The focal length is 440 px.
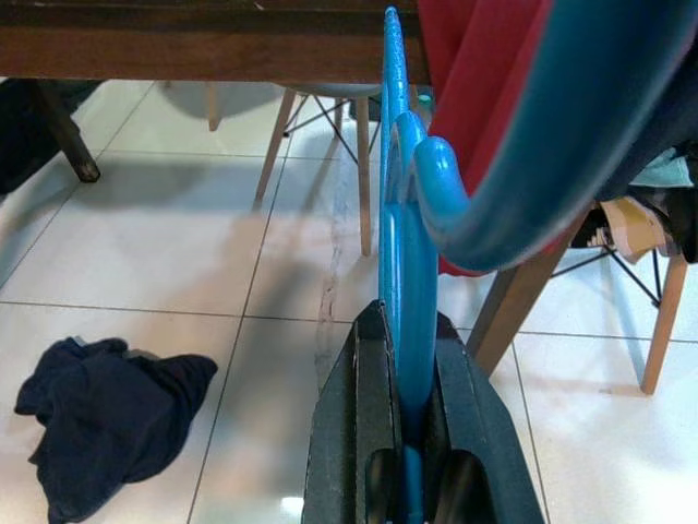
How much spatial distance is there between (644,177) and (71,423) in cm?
88.9

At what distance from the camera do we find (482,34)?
0.787 ft

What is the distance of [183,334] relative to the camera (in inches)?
35.18

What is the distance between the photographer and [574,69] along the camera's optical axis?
0.134 ft

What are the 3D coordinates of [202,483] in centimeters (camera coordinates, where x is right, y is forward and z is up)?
(-24.2, 71.9, -36.7)

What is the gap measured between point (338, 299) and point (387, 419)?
2.921 feet

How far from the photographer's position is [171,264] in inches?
39.66

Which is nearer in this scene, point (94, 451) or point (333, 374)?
point (333, 374)

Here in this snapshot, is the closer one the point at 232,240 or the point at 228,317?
the point at 228,317

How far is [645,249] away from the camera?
1.672 feet

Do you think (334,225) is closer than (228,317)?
No

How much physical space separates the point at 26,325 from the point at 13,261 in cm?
20.2

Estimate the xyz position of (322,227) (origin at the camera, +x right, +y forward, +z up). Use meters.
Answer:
(-0.069, 1.090, 0.074)

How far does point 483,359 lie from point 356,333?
1.997ft

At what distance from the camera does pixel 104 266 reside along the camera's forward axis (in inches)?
39.33

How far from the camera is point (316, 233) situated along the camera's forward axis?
1079 millimetres

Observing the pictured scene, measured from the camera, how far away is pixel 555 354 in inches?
34.06

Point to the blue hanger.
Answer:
[399, 217]
